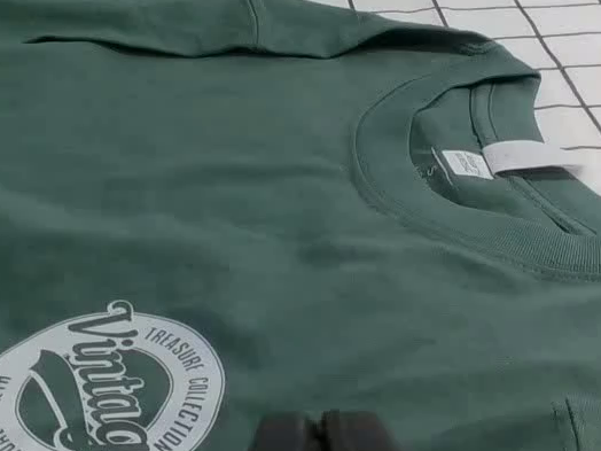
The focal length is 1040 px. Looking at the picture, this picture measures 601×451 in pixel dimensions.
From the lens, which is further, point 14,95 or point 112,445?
point 14,95

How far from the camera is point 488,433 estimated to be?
1.063 feet

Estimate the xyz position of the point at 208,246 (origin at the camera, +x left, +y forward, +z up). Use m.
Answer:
(0.036, 0.402, -0.008)

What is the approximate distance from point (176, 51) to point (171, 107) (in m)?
0.061

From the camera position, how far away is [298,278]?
0.387 meters

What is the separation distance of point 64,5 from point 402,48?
0.185 m

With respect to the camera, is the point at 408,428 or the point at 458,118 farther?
the point at 458,118

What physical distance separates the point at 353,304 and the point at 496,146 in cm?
13.2

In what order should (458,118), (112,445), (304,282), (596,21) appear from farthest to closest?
1. (596,21)
2. (458,118)
3. (304,282)
4. (112,445)

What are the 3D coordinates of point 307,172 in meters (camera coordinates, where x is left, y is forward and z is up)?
(-0.003, 0.449, 0.023)

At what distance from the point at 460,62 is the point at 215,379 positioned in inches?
10.24

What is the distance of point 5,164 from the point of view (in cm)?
45.4

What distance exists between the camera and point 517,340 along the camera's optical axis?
0.361m

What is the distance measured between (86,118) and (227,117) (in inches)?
2.61

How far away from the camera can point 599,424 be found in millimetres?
326

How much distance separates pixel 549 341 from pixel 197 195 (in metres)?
0.157

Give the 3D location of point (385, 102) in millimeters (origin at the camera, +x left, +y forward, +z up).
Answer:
(-41, 500, 59)

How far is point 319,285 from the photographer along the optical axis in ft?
1.261

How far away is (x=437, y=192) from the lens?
1.433ft

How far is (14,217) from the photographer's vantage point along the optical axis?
0.415 metres

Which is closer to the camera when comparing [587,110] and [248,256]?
[248,256]

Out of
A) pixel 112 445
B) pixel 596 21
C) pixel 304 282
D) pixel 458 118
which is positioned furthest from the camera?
pixel 596 21

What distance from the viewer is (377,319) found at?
1.210 ft
